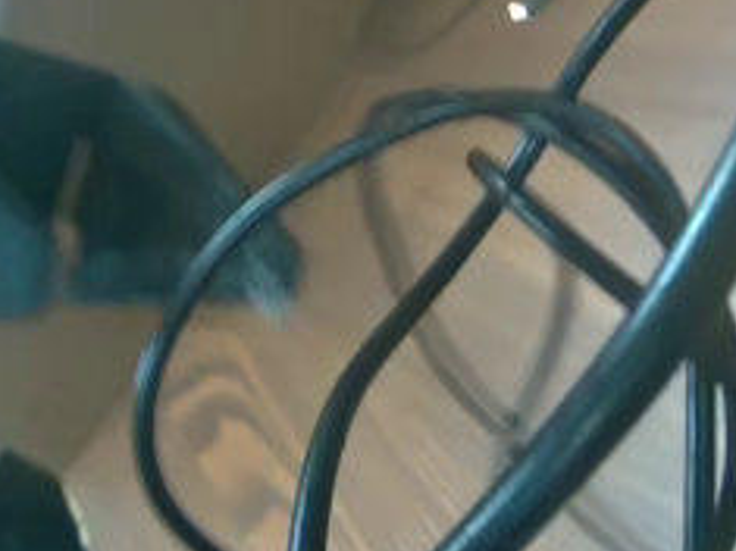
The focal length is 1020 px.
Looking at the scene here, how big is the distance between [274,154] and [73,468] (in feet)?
1.240

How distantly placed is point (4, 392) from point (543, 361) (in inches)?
23.14

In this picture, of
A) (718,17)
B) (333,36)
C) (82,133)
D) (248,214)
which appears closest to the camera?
(248,214)

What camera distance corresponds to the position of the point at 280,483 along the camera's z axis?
2.463 feet

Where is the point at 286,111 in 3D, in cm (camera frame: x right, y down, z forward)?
(-8.3, -16.4, 100.6)

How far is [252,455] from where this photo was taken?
794 millimetres

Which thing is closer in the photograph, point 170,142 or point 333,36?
point 170,142

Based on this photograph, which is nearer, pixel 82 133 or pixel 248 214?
pixel 248 214

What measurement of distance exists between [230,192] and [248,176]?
0.757m

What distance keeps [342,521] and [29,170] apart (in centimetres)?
45.8

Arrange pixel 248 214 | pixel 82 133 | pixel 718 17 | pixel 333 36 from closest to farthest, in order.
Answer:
pixel 248 214 < pixel 82 133 < pixel 718 17 < pixel 333 36

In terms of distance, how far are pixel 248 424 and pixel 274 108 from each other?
33.8 centimetres

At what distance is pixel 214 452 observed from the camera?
0.841 metres

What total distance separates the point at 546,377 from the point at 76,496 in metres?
0.567

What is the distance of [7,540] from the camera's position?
2.214m

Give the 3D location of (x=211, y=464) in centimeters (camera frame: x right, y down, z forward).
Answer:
(-13.0, 15.5, 83.4)

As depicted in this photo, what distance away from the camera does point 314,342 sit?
808 mm

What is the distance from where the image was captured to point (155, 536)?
839mm

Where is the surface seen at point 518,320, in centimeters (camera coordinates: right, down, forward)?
(9.3, 2.8, 65.0)

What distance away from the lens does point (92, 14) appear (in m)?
0.895

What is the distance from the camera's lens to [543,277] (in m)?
0.652

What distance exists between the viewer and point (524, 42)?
0.799 meters
